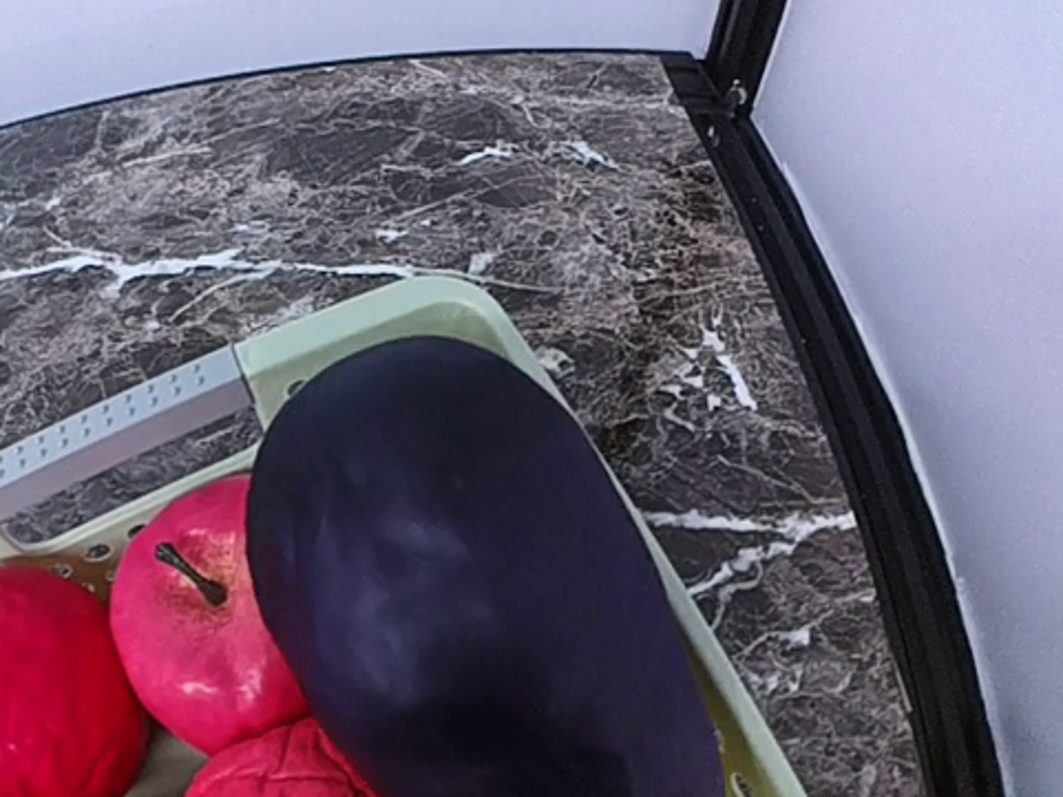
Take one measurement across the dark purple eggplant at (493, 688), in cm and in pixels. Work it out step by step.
Physical span ~ 5.9 cm
Opposite edges: (356, 764), (664, 596)
Span in pixels = sqrt((664 - 356)**2 + (764 - 596)**2) = 351 px
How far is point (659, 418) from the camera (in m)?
0.271
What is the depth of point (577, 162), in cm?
33.4
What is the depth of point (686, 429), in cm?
27.0
